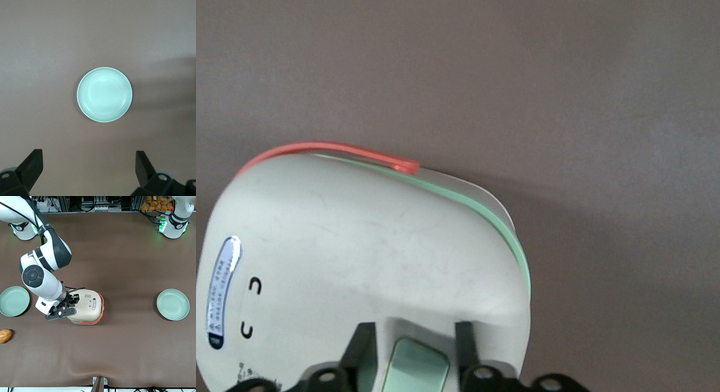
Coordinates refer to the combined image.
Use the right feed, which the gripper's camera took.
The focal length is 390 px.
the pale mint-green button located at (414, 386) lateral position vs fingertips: Left by 0.4 cm
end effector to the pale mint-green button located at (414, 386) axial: 2.8 cm
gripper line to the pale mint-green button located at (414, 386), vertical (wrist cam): Down by 4.2 cm
